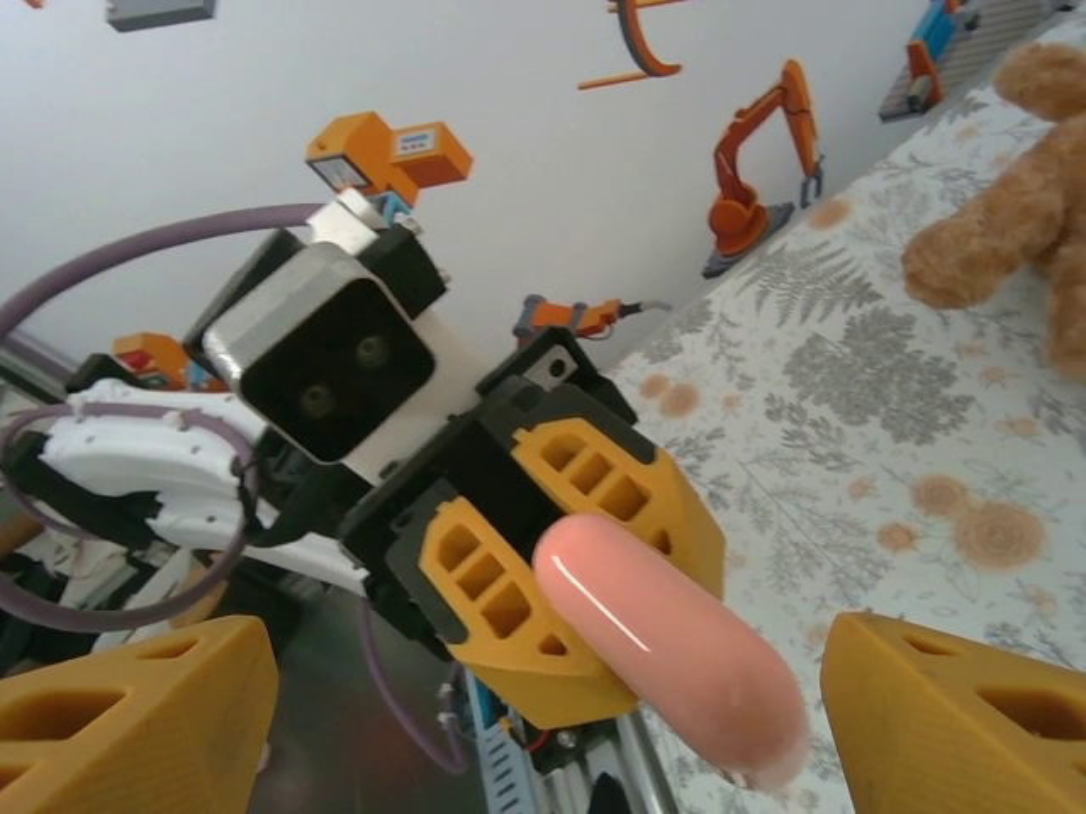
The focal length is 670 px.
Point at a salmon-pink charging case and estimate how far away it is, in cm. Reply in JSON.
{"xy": [691, 660], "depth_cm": 11.1}
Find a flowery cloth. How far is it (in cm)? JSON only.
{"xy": [879, 448], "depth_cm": 47.9}
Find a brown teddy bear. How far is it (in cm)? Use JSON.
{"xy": [1027, 221], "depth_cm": 42.1}
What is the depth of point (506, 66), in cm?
59.8
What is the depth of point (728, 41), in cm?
63.4
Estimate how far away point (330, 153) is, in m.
0.601
